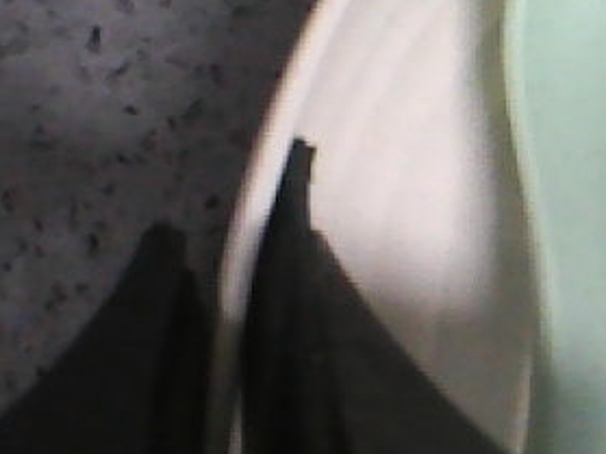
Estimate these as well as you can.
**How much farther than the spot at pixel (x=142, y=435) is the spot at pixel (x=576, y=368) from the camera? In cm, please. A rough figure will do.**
About 8 centimetres

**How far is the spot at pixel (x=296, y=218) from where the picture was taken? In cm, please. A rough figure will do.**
About 11 centimetres

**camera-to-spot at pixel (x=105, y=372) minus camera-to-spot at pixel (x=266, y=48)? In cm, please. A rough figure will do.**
About -6 centimetres

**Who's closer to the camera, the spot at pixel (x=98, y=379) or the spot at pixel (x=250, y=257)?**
The spot at pixel (x=98, y=379)

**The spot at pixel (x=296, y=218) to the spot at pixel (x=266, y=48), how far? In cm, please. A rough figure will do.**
About 4 centimetres

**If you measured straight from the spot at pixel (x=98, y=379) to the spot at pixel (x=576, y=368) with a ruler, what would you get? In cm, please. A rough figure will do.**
About 9 centimetres

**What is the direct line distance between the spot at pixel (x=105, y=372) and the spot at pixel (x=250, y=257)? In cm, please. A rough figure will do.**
About 3 centimetres

